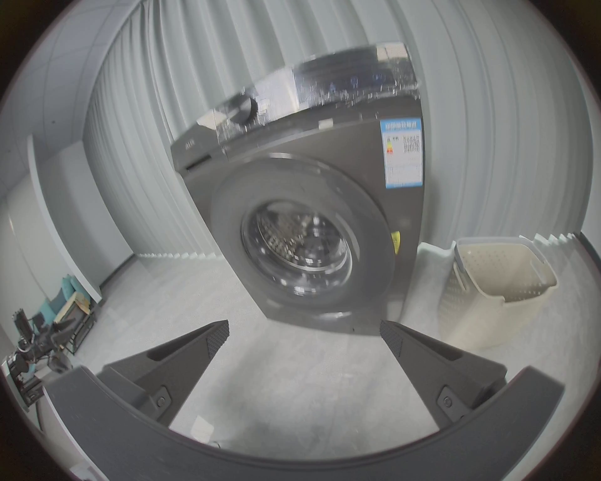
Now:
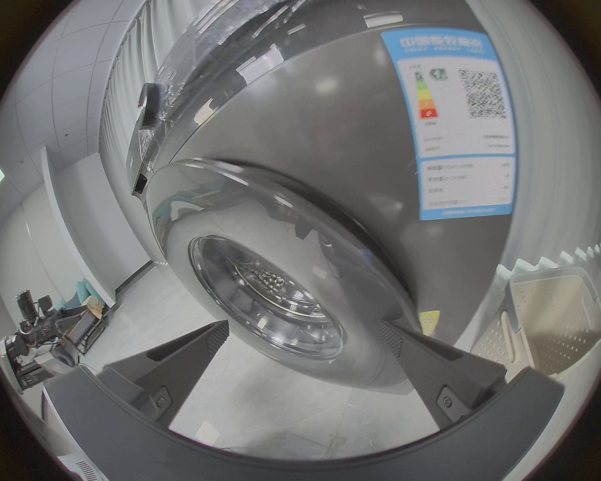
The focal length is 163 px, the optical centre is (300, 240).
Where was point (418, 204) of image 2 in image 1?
[385, 181]
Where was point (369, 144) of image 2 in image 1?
[368, 159]
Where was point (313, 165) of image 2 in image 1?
[346, 165]
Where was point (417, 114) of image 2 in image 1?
[385, 150]
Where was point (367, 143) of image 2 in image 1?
[367, 159]
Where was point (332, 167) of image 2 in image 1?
[353, 166]
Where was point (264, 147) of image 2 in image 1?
[324, 154]
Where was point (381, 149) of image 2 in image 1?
[372, 162]
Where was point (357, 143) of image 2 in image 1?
[364, 159]
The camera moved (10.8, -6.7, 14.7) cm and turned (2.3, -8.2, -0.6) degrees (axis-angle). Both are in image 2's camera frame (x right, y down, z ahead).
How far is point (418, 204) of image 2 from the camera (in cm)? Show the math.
Same point in image 1: (385, 181)
Lens distortion: too large to triangulate
Estimated depth ≈ 8.8 cm
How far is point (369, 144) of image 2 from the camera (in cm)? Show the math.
Same point in image 1: (368, 159)
Lens distortion: too large to triangulate
Estimated depth ≈ 8.2 cm
